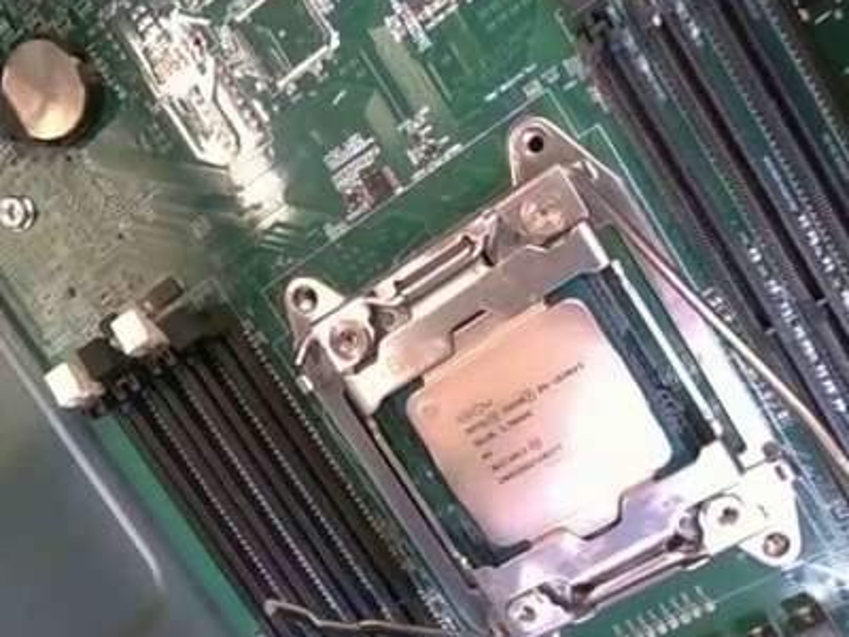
Numbering the items starting from the image's left edge, which gets number 1, the metal-framed socket or the cpu? -> The metal-framed socket
Which direction, right or left, in the image should the cpu be carried to place it onto the metal-framed socket? -> Left
